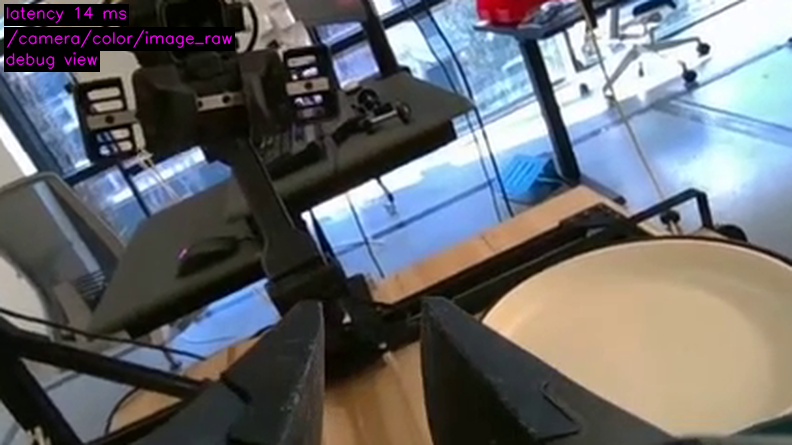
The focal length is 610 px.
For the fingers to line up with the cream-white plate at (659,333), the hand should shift 0.198 metres to the right.
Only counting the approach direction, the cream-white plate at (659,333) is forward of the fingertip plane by 0.222 metres.
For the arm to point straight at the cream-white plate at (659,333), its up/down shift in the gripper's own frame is 0.136 metres down.
